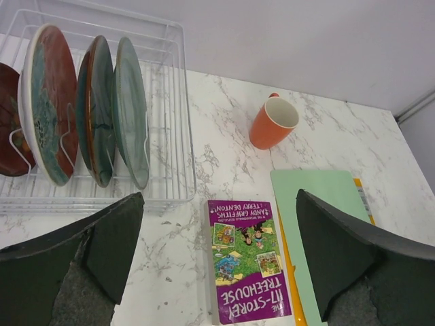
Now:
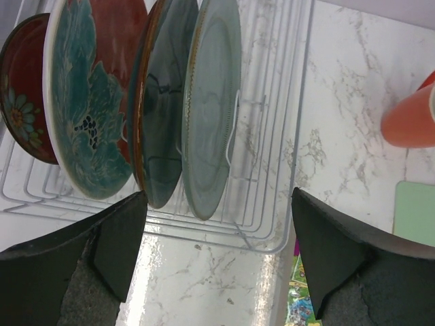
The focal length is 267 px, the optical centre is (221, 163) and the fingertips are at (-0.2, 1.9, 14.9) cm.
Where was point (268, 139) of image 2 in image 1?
[174, 153]
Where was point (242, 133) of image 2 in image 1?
[154, 152]
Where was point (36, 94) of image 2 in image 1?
out of view
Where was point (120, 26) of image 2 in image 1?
[57, 69]
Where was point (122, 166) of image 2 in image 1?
[60, 171]
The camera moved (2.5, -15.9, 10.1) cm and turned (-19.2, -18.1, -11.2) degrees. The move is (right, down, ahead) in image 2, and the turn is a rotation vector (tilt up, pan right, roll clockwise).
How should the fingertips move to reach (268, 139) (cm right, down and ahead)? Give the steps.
Match in image 1: (174, 153)
Lens distortion: small
With the camera's turn undone = (174, 153) rotated by (19.2, 18.1, 11.2) degrees = (271, 57)
Disparity in y = 57 - 139 = -82 px
Pixels from centre = 57 - 163 = -106 px
Depth = (focal length * move down - pixels from centre * move ahead) / disparity = (267 * (-15.9) - (-106) * 10.1) / (-82) = (-4245.3 - (-1070.6)) / (-82) = -3174.7 / (-82) = 38.7 cm
Right of the camera = (x - centre x) * depth / focal length = (268 - 221) * 38.7 / 267 = 6.8 cm
Down from the camera = (y - centre y) * depth / focal length = (139 - 163) * 38.7 / 267 = -3.5 cm
Offset = (right, down, depth) - fingertips = (6.8, -3.5, 38.7) - (-0.2, 1.9, 14.9) = (7.0, -5.4, 23.8) cm
Would closing now pinch that exact spot? no
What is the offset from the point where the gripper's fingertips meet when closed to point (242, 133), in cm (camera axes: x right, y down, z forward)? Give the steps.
Match in image 1: (154, 152)
Lens distortion: small
With the camera's turn undone = (154, 152) rotated by (19.2, 18.1, 11.2) degrees = (251, 54)
Disparity in y = 54 - 133 = -79 px
Pixels from centre = 54 - 163 = -109 px
Depth = (focal length * move down - pixels from centre * move ahead) / disparity = (267 * (-15.9) - (-109) * 10.1) / (-79) = (-4245.3 - (-1100.9)) / (-79) = -3144.4 / (-79) = 39.8 cm
Right of the camera = (x - centre x) * depth / focal length = (242 - 221) * 39.8 / 267 = 3.1 cm
Down from the camera = (y - centre y) * depth / focal length = (133 - 163) * 39.8 / 267 = -4.5 cm
Offset = (right, down, depth) - fingertips = (3.1, -4.5, 39.8) - (-0.2, 1.9, 14.9) = (3.3, -6.4, 24.9) cm
Would closing now pinch that exact spot? no
